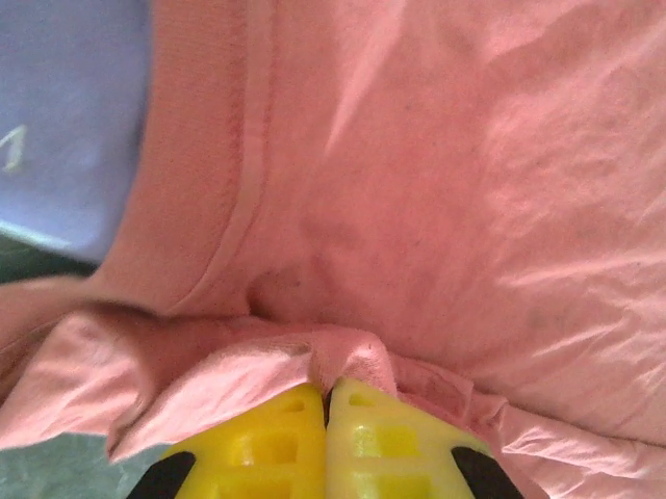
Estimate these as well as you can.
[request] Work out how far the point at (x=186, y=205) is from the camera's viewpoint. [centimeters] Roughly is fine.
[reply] Approx. 9 cm.
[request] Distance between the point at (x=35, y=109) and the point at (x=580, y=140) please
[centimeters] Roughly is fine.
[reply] Approx. 23 cm.
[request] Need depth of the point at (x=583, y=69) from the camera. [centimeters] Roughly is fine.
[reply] Approx. 20 cm.
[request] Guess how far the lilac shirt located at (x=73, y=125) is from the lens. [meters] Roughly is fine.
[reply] Approx. 0.08 m.
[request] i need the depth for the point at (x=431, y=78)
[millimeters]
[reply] Approx. 173 mm.
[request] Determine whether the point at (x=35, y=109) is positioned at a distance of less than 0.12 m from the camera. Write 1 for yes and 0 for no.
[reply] 1
